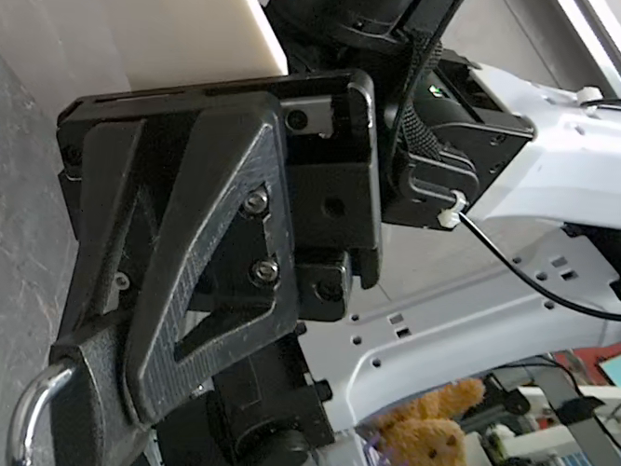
**Question:** Which of these is closer to the viewer: the surface at (100, 410) or the surface at (354, 103)?
A: the surface at (100, 410)
B: the surface at (354, 103)
**Answer:** A

**Question:** Range to the surface at (590, 154)?
A: 13.0 centimetres
B: 60.2 centimetres
C: 36.1 centimetres
D: 21.7 centimetres
**Answer:** C

**Question:** Compare the surface at (549, 133) with the surface at (412, 42): which one is closer to the camera?
A: the surface at (549, 133)
B: the surface at (412, 42)
**Answer:** B

